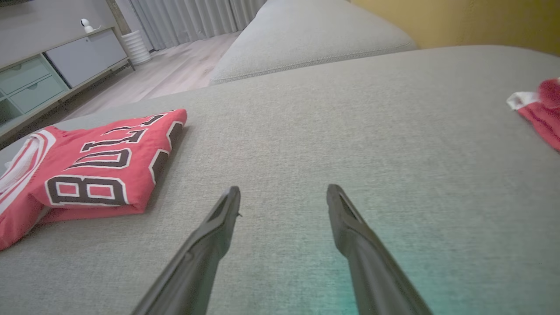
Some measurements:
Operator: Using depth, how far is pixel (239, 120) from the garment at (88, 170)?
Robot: 14.4 centimeters.
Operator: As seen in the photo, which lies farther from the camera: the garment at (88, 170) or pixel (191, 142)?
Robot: Pixel (191, 142).
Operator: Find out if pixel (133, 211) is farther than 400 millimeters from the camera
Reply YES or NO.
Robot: NO.
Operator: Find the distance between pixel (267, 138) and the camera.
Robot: 20.8 centimeters.
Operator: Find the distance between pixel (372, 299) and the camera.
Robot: 6.1 centimeters.
